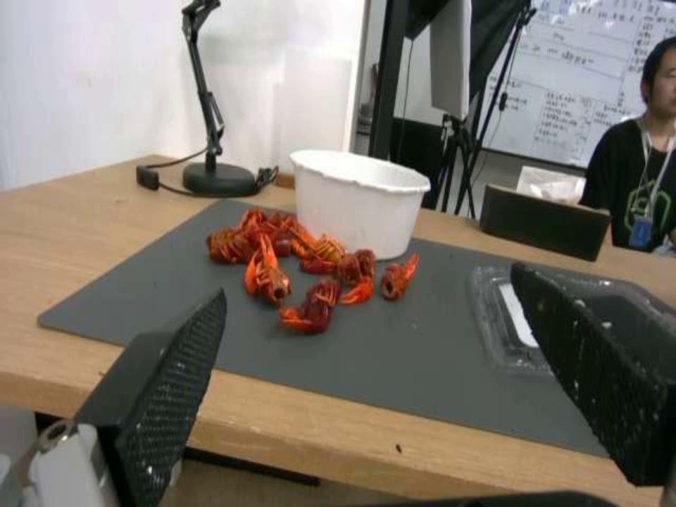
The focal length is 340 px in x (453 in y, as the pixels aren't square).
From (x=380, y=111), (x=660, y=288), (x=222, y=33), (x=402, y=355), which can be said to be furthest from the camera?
(x=380, y=111)

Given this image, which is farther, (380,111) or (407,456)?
(380,111)

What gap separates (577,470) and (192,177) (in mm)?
652

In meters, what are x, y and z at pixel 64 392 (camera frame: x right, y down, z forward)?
(-0.194, 0.073, 0.246)

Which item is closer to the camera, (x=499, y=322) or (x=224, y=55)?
(x=499, y=322)

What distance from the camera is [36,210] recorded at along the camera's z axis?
48.4 cm

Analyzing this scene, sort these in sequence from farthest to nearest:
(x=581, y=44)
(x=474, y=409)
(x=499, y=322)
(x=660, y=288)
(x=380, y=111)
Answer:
(x=581, y=44) → (x=380, y=111) → (x=660, y=288) → (x=499, y=322) → (x=474, y=409)

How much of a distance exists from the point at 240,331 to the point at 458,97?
1.171 metres

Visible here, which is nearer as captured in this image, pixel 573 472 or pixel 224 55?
pixel 573 472

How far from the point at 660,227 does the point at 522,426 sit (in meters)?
2.068

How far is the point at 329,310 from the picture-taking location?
14.00 inches

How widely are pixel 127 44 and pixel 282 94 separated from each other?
1.264 feet

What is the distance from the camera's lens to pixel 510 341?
14.71 inches

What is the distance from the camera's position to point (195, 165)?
2.371 ft

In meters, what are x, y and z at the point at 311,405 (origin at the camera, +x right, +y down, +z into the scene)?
(-0.017, 0.086, 0.264)

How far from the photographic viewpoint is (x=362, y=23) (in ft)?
2.530

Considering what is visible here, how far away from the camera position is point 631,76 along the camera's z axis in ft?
7.386

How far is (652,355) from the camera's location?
0.233ft

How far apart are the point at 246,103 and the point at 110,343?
62.7 centimetres

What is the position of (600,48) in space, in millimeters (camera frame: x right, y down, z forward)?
(1768, -1035, 2220)

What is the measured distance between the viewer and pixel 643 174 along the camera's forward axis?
1.654 m

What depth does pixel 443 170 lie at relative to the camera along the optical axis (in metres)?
2.284

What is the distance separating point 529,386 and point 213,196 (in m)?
0.562
